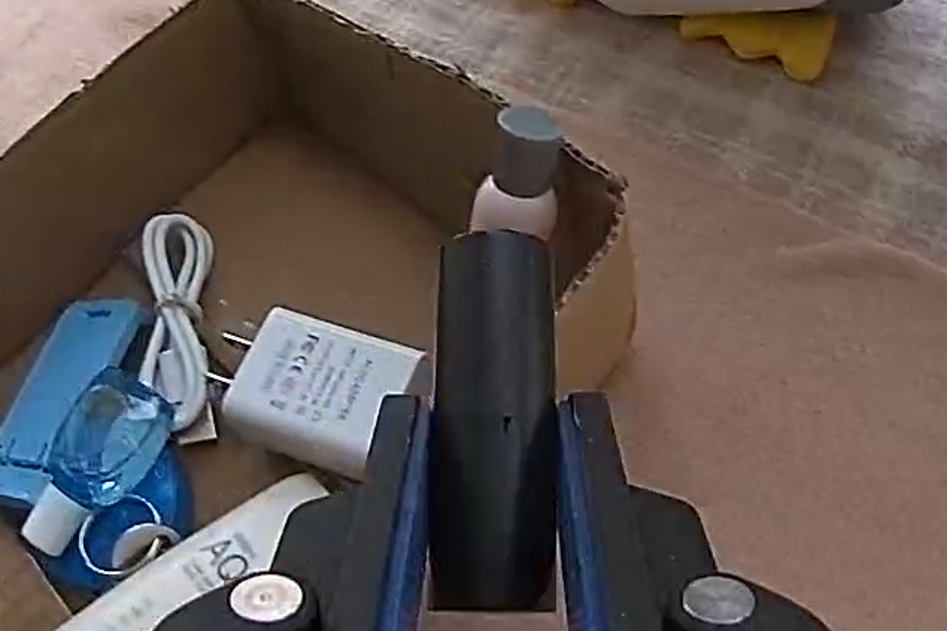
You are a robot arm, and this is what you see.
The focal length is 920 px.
[request] When you look at this photo, can you tell me which of the two, the black cylinder or the cardboard box, is positioned farther away from the camera that took it?
[A] the cardboard box
[B] the black cylinder
[reply] A
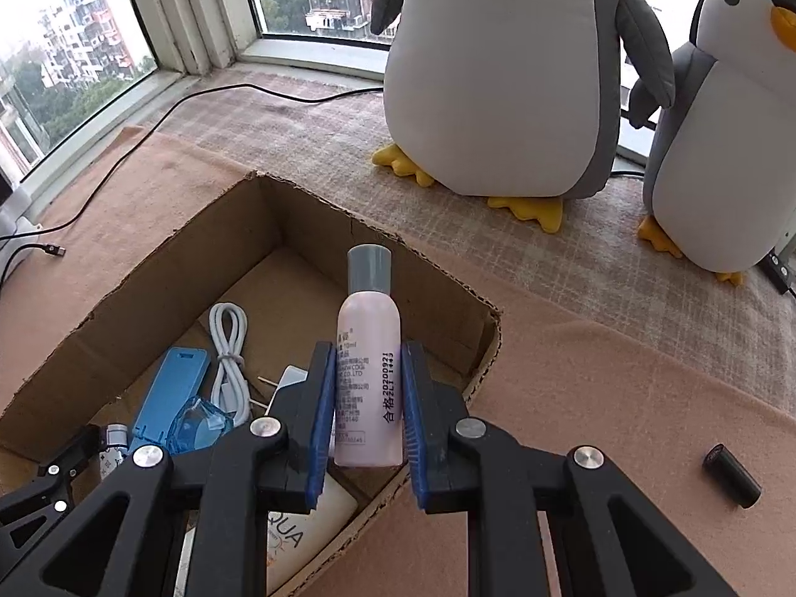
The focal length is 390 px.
[request] When you look at this photo, can you tell me which of the two, the small pale bottle at (366, 410) or the cardboard box, is positioned farther away from the camera that took it?
[A] the small pale bottle
[B] the cardboard box
[reply] B
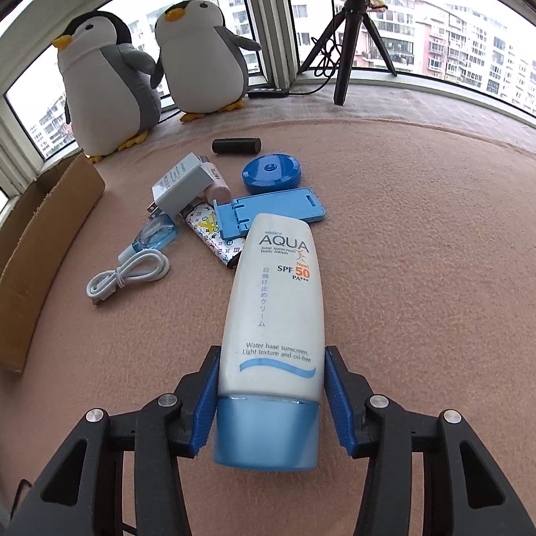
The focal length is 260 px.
[request] When you look at this photo, can you tell me which of the two, the sunscreen tube at (272, 349) or the black cylinder, is positioned farther away from the camera that took it?
[A] the black cylinder
[B] the sunscreen tube
[reply] A
